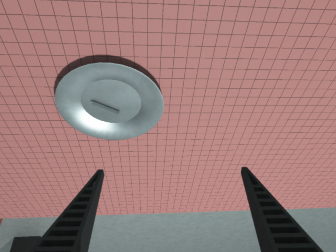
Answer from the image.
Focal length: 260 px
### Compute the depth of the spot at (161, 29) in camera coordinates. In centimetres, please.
approx. 38.8 cm

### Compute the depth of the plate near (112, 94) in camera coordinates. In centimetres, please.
approx. 47.0 cm

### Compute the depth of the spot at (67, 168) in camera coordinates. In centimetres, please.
approx. 64.4 cm

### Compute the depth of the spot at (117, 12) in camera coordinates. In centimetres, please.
approx. 36.4 cm

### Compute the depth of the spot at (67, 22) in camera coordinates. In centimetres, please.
approx. 37.1 cm

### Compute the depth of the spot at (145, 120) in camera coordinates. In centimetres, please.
approx. 51.6 cm

